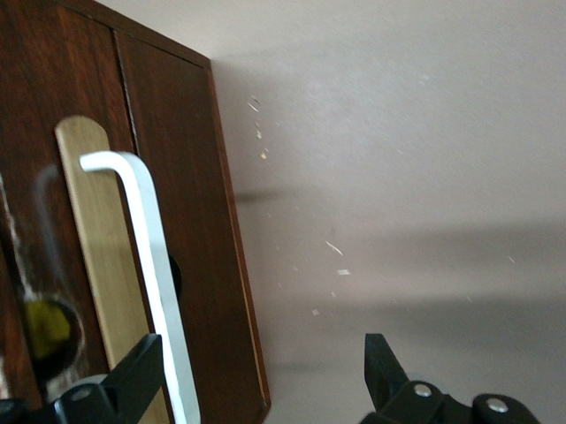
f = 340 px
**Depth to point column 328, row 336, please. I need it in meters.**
Roughly 0.313 meters.

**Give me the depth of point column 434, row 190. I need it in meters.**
Roughly 0.265 meters.

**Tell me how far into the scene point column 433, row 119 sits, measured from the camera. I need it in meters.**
Roughly 0.258 meters.

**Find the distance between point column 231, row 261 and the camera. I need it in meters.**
Roughly 0.305 meters.

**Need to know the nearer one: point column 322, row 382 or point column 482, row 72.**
Point column 482, row 72.

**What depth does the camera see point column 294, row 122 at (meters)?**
Roughly 0.293 meters.

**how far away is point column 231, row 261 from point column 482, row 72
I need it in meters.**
Roughly 0.245 meters.

